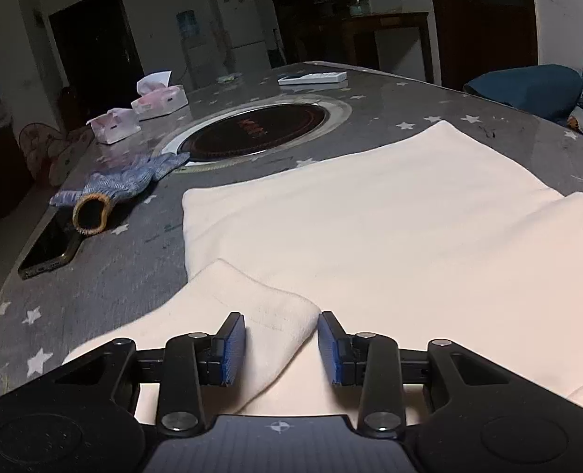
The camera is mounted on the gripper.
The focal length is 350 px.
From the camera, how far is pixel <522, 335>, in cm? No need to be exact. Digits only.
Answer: 13
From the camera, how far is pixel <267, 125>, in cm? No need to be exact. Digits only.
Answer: 52
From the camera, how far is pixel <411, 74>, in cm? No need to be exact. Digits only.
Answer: 261
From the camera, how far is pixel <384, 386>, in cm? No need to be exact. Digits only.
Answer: 7
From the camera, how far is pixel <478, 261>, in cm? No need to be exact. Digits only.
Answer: 18
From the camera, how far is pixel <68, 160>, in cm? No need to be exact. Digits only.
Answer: 285
